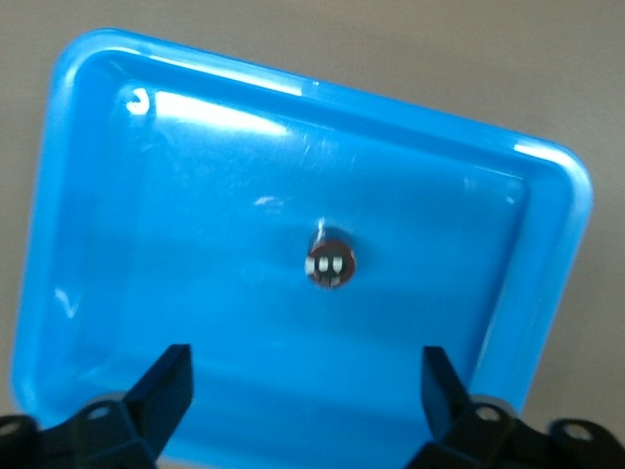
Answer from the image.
**How should I move — left/right, up/down — so the gripper aims at the capacitor at (331, 264) (centimetres)? Use signs: + is left and up.**
[-1.0, 2.5]

**How much does the wrist need to advance for the fingertips to be even with the capacitor at (331, 264) (centimetres)?**
8.5

